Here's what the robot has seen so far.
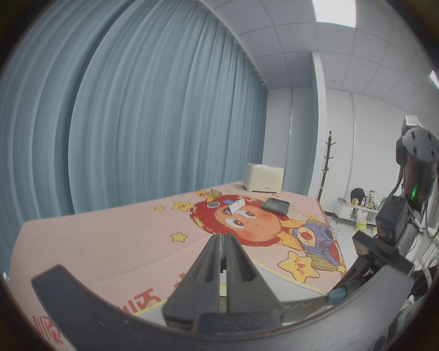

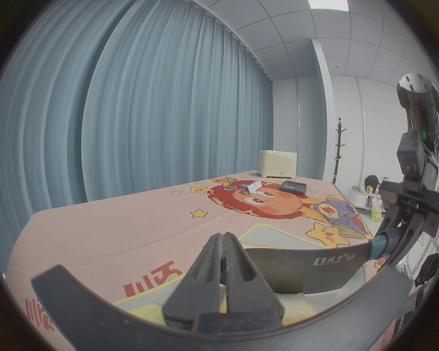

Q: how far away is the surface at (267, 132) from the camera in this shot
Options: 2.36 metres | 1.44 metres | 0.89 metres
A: 2.36 metres
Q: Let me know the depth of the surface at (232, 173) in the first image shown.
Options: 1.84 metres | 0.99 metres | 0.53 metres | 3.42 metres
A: 1.84 metres
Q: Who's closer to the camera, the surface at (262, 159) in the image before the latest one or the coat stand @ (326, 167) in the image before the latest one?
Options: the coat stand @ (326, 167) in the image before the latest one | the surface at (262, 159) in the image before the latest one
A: the coat stand @ (326, 167) in the image before the latest one
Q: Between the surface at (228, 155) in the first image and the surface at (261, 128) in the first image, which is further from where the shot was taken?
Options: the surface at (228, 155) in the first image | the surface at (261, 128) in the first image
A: the surface at (261, 128) in the first image
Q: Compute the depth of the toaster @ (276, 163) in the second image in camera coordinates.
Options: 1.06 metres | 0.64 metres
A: 0.64 metres
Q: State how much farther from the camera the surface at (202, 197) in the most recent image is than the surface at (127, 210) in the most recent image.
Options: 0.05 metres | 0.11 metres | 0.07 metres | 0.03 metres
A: 0.11 metres
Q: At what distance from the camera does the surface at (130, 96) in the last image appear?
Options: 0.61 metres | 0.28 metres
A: 0.61 metres
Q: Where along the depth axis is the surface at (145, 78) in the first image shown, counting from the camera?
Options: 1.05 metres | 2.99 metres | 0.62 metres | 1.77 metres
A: 0.62 metres
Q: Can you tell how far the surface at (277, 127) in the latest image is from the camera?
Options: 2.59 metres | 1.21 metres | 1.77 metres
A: 2.59 metres
